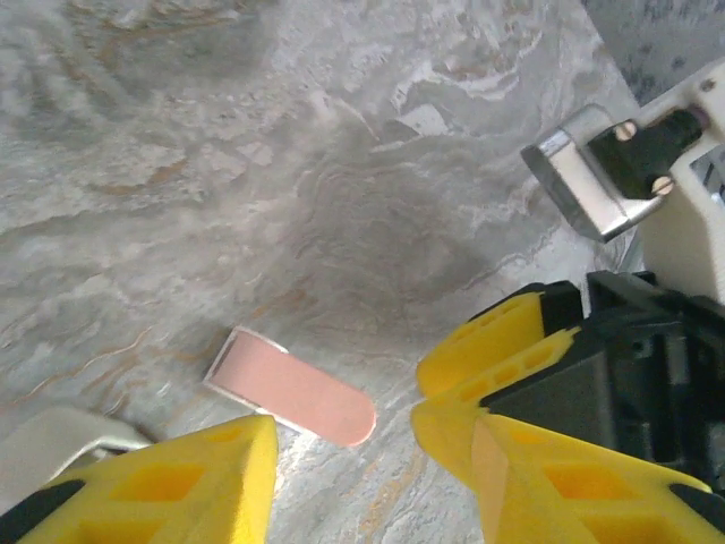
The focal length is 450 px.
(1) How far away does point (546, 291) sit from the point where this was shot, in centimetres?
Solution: 18.5 centimetres
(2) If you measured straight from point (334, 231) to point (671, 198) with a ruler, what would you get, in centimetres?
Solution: 14.5 centimetres
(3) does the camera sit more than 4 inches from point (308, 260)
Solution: yes
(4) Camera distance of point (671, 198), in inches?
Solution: 5.3 inches
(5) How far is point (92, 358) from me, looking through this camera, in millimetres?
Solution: 169 millimetres
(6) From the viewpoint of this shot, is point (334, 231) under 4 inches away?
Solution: no
